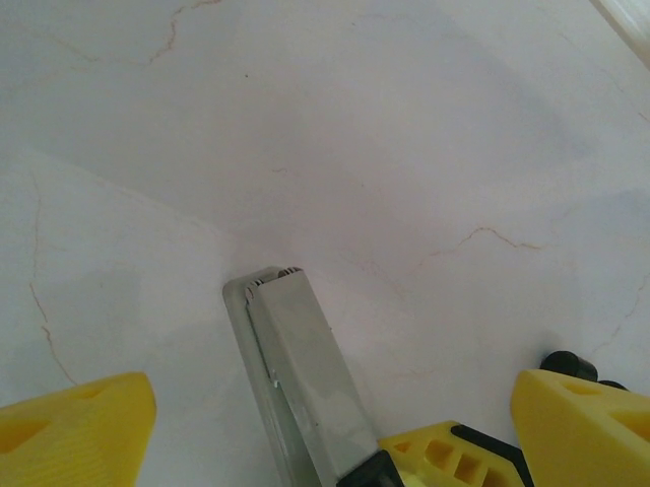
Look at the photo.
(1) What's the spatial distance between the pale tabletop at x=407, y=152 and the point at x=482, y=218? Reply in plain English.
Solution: About 8 cm, straight-line.
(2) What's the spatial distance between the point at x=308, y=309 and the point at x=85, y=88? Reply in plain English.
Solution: About 13 cm, straight-line.
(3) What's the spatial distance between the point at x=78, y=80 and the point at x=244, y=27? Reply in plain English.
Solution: About 9 cm, straight-line.
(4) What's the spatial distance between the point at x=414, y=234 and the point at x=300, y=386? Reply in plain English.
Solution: About 13 cm, straight-line.
